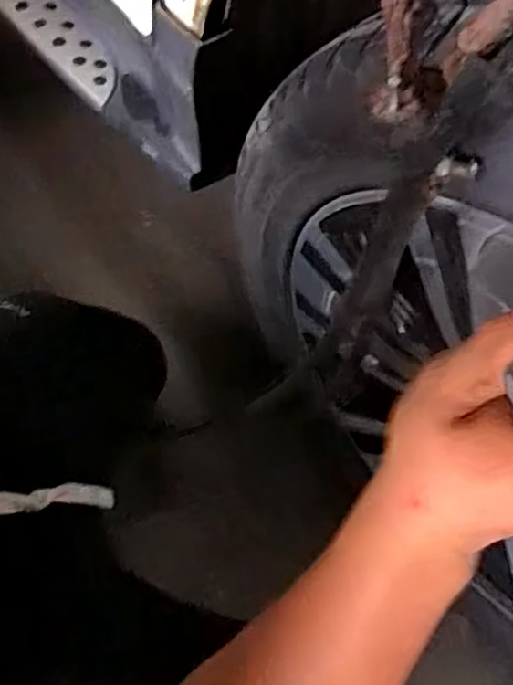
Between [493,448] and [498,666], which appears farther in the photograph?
[498,666]

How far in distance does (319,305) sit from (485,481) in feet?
1.302

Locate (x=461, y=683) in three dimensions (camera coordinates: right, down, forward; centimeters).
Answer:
(22.8, 37.4, 78.0)

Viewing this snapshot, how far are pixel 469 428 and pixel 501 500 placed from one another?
2.9cm

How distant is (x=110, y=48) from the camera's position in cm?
84.7

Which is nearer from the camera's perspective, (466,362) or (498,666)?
(466,362)

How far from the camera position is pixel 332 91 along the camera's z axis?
445 mm

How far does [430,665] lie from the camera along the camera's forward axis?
0.804 meters

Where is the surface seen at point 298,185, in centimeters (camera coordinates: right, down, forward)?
(3.5, -13.2, 54.0)

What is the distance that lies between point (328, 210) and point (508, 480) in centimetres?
33.2

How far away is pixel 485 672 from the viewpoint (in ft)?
2.536

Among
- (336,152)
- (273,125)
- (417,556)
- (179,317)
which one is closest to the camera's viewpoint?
(417,556)

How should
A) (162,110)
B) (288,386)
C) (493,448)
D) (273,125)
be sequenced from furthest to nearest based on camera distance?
(162,110) → (288,386) → (273,125) → (493,448)

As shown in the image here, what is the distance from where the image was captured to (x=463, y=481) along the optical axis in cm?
27.0

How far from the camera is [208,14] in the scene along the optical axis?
0.517 meters

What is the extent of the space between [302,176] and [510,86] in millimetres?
227

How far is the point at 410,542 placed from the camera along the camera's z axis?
0.993 feet

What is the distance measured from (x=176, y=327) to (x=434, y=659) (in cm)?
58.7

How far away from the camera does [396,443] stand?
298 millimetres

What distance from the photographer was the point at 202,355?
1.075 metres

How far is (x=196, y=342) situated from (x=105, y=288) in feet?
0.575

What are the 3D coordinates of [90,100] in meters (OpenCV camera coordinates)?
(-0.222, -0.324, 0.852)
